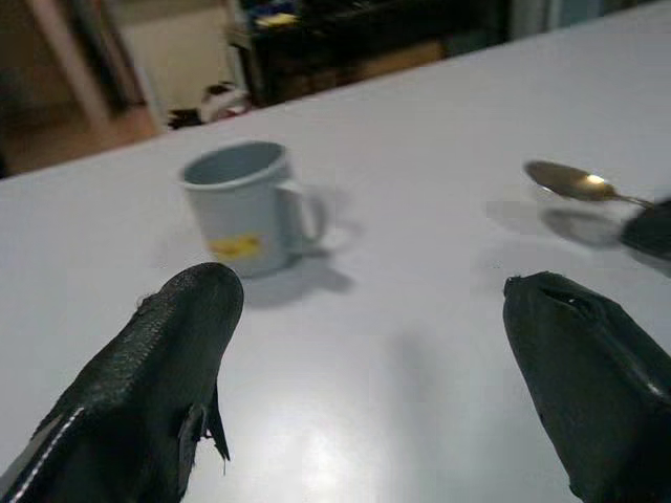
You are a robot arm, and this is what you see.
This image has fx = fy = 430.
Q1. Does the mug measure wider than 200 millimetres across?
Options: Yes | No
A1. No

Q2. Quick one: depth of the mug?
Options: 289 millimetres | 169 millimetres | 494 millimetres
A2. 289 millimetres

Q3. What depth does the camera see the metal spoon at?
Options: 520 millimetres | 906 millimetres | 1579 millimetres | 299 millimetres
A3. 299 millimetres

